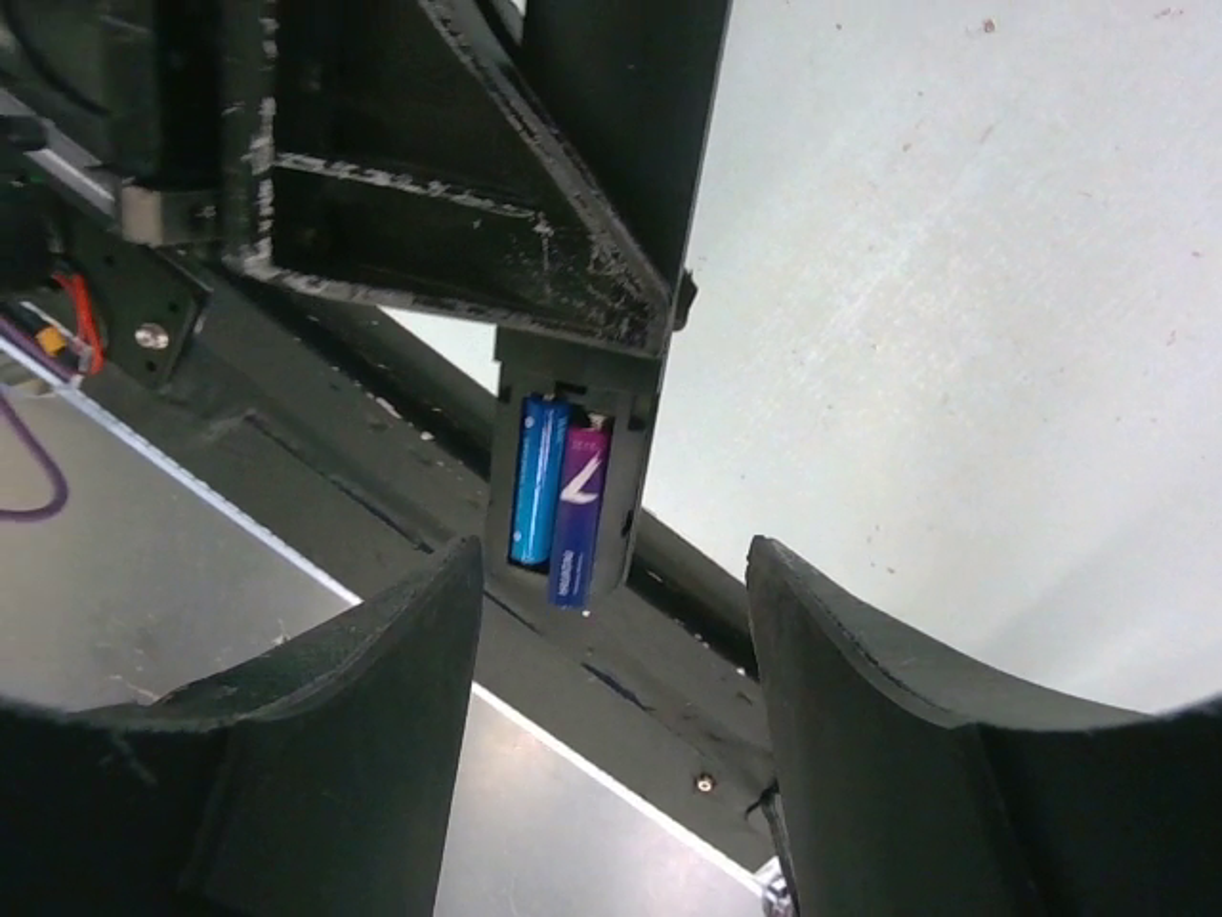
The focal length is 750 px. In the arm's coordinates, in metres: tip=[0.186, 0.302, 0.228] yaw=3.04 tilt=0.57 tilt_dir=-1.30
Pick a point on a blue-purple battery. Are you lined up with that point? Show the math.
Blue-purple battery: at (587, 447)
Going straight down, the gripper lands at: (643, 492)
Gap right in the picture ≈ -0.012 m
Gap up in the picture ≈ 0.012 m
Picture right, in the arm's axes = (cos(yaw), sin(yaw)) = (cos(3.04), sin(3.04)) = (-0.995, 0.101)
Picture up, in the arm's axes = (-sin(yaw), cos(yaw)) = (-0.101, -0.995)
Move = gap right × picture right + gap up × picture up = -0.012 × (-0.995, 0.101) + 0.012 × (-0.101, -0.995) = (0.011, -0.013) m
Goal = tip + move = (0.186, 0.302) + (0.011, -0.013) = (0.197, 0.289) m
Length of the move = √(0.011² + (-0.013)²) = 0.017 m
Lined up (within 0.02 m)? 0.017 < 0.02, so yes
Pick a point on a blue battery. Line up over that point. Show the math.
Blue battery: at (545, 419)
Going straight down, the gripper lands at: (643, 492)
Gap right in the picture ≈ -0.022 m
Gap up in the picture ≈ 0.018 m
Picture right, in the arm's axes = (cos(yaw), sin(yaw)) = (cos(3.04), sin(3.04)) = (-0.995, 0.101)
Picture up, in the arm's axes = (-sin(yaw), cos(yaw)) = (-0.101, -0.995)
Move = gap right × picture right + gap up × picture up = -0.022 × (-0.995, 0.101) + 0.018 × (-0.101, -0.995) = (0.020, -0.020) m
Goal = tip + move = (0.186, 0.302) + (0.020, -0.020) = (0.206, 0.282) m
Length of the move = √(0.020² + (-0.020)²) = 0.028 m
Lined up already (within 0.02 m)? 0.028 ≥ 0.02, so no
